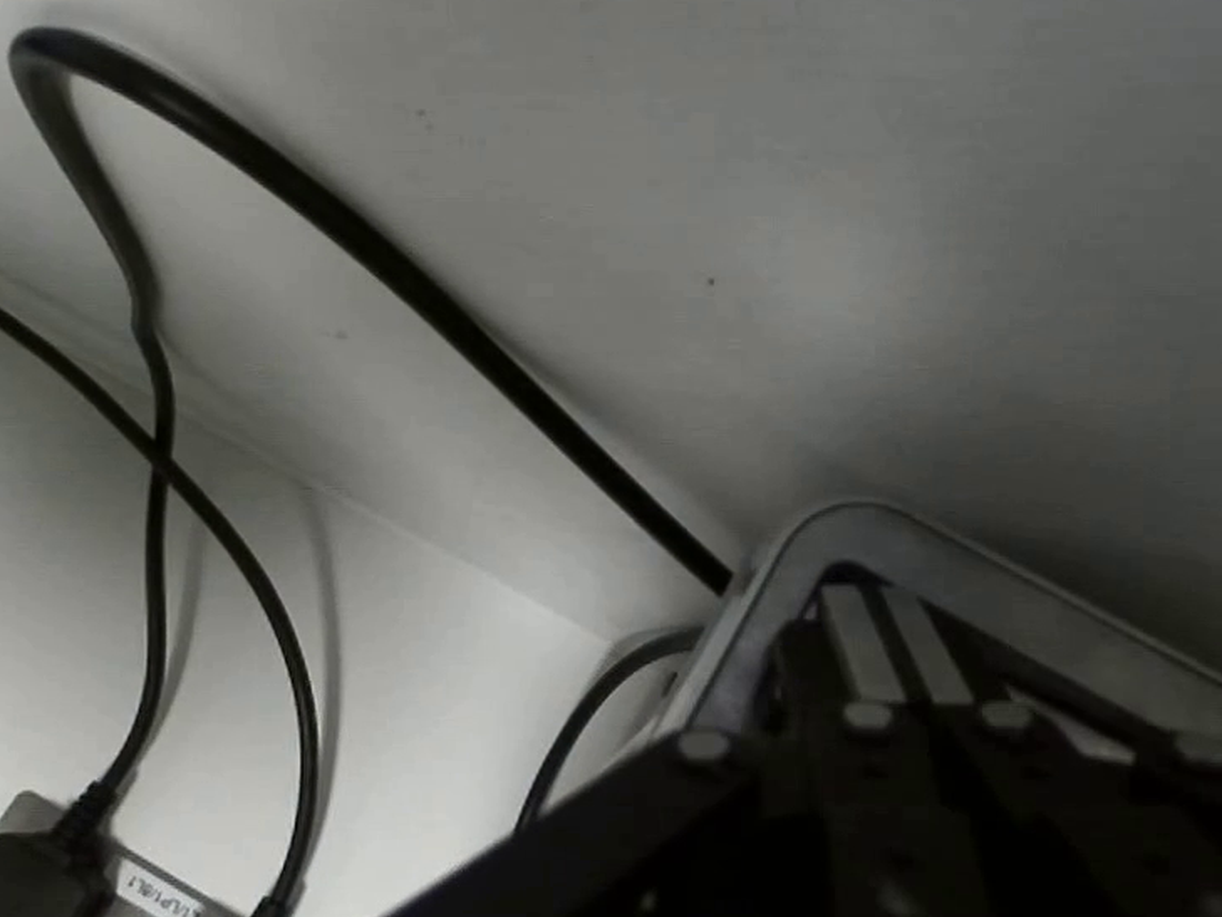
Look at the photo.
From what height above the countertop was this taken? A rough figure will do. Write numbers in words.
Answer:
Eight centimetres
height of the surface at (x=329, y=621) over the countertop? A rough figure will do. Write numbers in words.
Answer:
Five centimetres
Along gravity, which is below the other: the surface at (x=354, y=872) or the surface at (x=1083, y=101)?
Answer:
The surface at (x=1083, y=101)
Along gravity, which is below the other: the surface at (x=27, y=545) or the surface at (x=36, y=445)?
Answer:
The surface at (x=36, y=445)
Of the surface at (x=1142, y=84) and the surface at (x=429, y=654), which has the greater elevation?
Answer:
The surface at (x=429, y=654)
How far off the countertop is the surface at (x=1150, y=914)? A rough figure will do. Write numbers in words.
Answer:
Six centimetres
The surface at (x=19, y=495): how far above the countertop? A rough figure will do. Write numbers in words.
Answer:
Seven centimetres
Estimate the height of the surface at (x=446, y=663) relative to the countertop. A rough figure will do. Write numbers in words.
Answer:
Four centimetres
